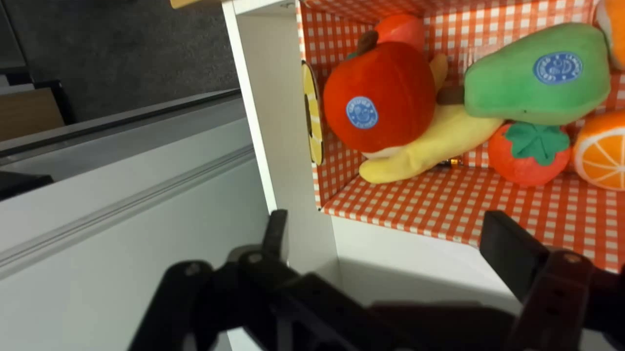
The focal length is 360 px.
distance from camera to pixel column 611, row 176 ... 9.6 in
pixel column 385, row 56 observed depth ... 8.9 in
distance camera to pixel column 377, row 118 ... 9.1 in
